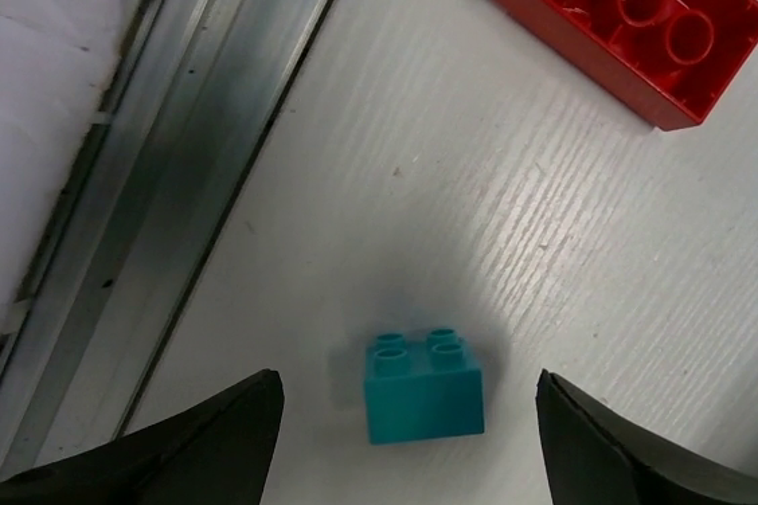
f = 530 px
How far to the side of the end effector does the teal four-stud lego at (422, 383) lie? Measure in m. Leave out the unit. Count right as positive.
0.004

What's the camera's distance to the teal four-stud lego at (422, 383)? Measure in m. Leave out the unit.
0.139

